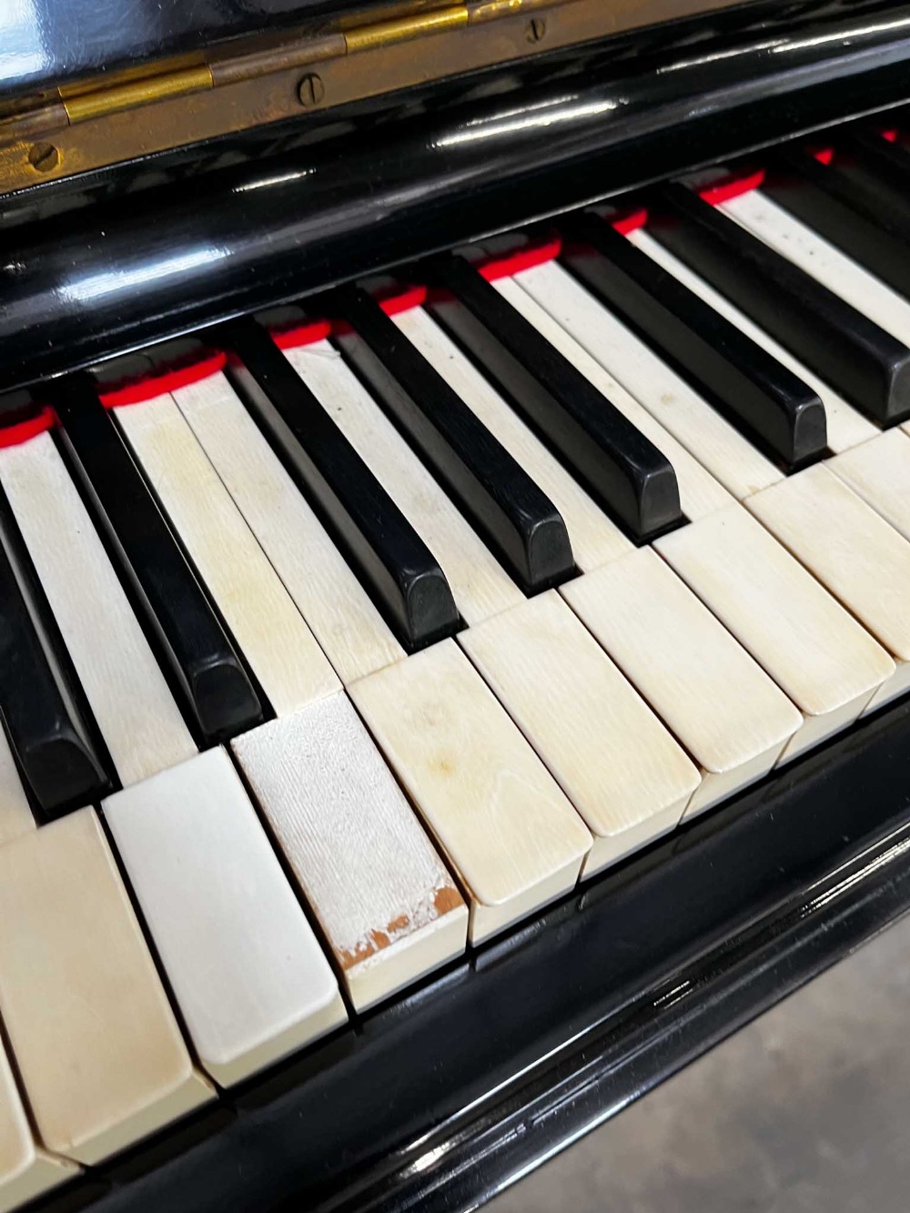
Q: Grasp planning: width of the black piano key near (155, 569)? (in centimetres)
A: From the image, the width of the black piano key near (155, 569) is estimated at 1.2 cm.
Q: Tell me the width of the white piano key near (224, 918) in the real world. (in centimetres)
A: To fit around the white piano key near (224, 918), the fingers should spread 2.6 cm.
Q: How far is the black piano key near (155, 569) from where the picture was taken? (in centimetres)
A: The depth of the black piano key near (155, 569) is 28.3 cm.
